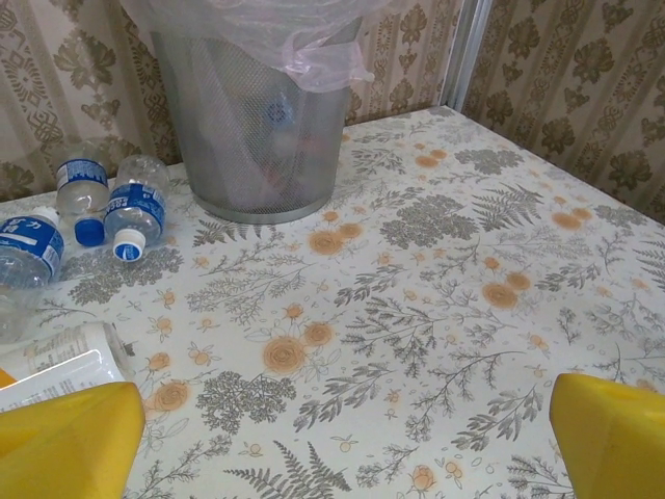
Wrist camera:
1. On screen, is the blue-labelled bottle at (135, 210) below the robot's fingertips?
No.
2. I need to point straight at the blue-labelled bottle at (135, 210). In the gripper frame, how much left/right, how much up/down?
22.6 centimetres to the left / 8.4 centimetres down.
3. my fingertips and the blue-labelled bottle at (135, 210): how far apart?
~42.7 centimetres.
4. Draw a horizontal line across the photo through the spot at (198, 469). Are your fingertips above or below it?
Above.
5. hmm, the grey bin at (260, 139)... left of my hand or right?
Left.
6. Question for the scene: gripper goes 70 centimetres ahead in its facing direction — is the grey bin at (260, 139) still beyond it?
No.
